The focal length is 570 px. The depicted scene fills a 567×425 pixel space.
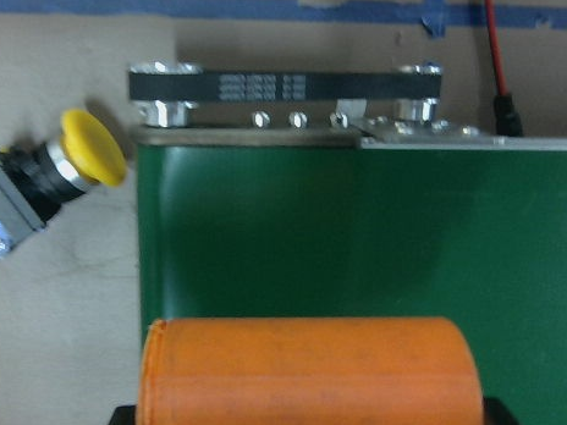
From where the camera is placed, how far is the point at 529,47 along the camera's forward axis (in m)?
0.271

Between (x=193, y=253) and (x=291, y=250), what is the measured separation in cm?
3.6

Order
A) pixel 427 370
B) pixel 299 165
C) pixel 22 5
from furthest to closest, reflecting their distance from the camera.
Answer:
pixel 22 5
pixel 299 165
pixel 427 370

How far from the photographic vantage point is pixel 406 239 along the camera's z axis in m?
0.212

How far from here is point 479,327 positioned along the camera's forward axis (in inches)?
8.85

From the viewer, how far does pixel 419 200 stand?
0.209 metres

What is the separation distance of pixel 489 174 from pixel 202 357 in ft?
0.428

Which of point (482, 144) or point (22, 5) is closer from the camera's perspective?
point (482, 144)

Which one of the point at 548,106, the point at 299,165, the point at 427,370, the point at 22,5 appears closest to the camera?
the point at 427,370

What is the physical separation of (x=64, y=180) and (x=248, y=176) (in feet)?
0.285

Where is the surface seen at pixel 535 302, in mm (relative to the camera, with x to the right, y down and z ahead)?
(98, 35, 225)

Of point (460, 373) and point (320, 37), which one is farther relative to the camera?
point (320, 37)

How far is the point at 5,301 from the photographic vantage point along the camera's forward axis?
0.905 feet

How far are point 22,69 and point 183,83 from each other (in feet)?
0.334

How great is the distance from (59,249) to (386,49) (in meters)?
0.183

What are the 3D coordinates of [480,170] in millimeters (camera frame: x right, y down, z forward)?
(71, -15, 208)

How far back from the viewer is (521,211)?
21.4 centimetres

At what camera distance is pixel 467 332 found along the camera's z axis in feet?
0.738

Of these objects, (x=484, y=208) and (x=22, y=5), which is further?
(x=22, y=5)

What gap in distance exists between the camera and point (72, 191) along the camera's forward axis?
0.238 m

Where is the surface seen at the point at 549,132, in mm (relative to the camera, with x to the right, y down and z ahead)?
(130, -39, 284)

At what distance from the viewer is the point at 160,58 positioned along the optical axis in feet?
0.831
